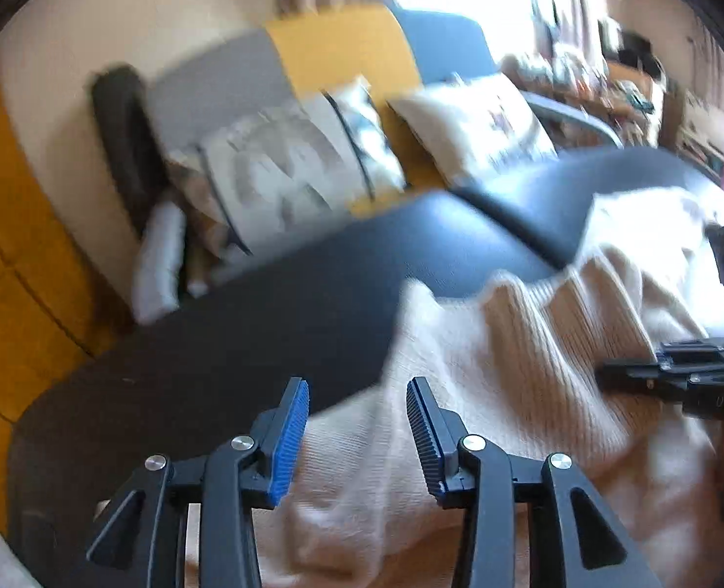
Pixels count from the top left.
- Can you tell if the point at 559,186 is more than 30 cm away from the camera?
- Yes.
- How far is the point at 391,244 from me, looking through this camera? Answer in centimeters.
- 36.9 cm or so.
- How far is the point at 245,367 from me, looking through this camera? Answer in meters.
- Approximately 0.280 m.
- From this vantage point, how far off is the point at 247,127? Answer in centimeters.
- Estimated at 60.3 cm.
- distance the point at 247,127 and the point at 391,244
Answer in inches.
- About 20.2 in apart.
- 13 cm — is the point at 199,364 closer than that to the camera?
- No.
